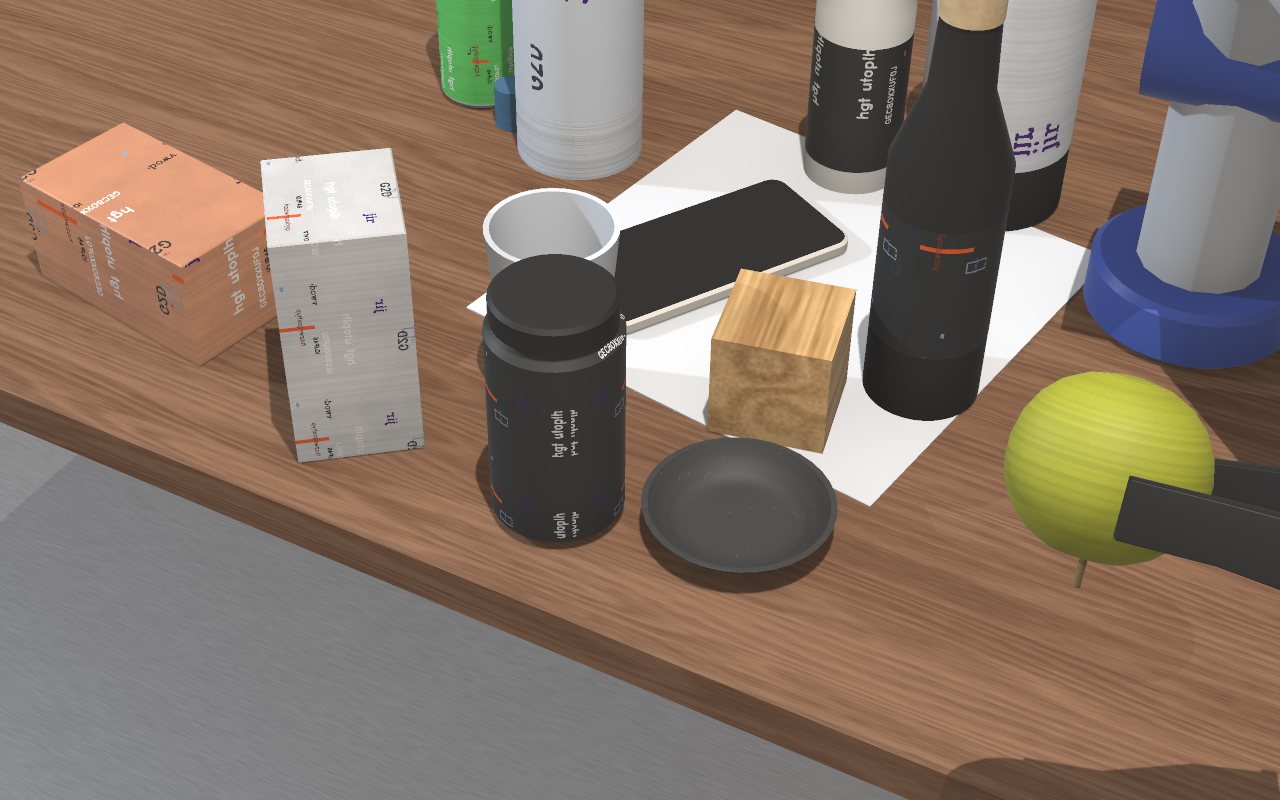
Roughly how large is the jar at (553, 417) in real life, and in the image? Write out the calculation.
Actual size: about 13.5 cm
Opposite edges: (553, 254), (553, 541)
Size in pixels = 541 - 254 = 287 px
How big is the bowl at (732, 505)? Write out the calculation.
Actual size: about 9.2 cm
Opposite edges: (641, 505), (837, 505)
Size in pixels = 837 - 641 = 196 px
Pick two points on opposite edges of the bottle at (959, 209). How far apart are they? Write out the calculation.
Actual size: about 5.9 cm
Opposite edges: (882, 200), (1007, 215)
Size in pixels = sqrt((1007 - 882)^2 + (215 - 200)^2) = 126 px
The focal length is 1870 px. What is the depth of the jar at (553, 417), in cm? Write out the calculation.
Distance = focal length * actual size / size in pixels = 1870 * 13.5 / 287 = 88.0 cm
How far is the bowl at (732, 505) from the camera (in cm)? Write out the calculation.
Distance = focal length * actual size / size in pixels = 1870 * 9.2 / 196 = 87.8 cm
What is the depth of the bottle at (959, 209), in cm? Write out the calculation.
Distance = focal length * actual size / size in pixels = 1870 * 5.9 / 126 = 87.6 cm
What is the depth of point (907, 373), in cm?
93.3
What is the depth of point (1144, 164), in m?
1.134
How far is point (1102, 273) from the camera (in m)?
0.993
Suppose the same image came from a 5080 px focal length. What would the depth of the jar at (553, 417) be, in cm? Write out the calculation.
Distance = focal length * actual size / size in pixels = 5080 * 13.5 / 287 = 239.0 cm
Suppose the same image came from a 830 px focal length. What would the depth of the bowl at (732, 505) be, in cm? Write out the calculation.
Distance = focal length * actual size / size in pixels = 830 * 9.2 / 196 = 39.0 cm
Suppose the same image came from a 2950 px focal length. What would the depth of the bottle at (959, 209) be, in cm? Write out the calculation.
Distance = focal length * actual size / size in pixels = 2950 * 5.9 / 126 = 138.1 cm
